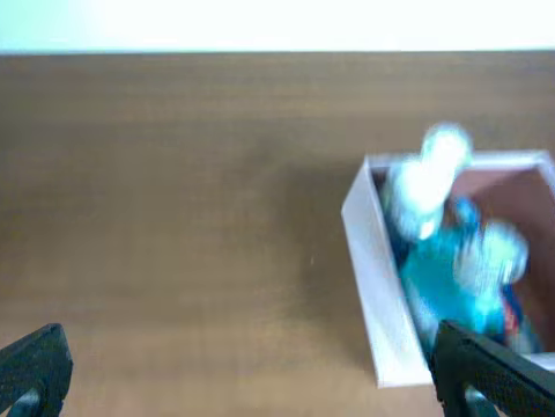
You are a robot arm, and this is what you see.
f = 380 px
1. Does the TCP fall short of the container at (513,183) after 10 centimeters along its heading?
Yes.
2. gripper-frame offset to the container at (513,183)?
You'd move 28.4 centimeters right, 8.2 centimeters down and 30.9 centimeters forward.
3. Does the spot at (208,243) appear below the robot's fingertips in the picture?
No.
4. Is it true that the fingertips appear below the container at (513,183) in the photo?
Yes.
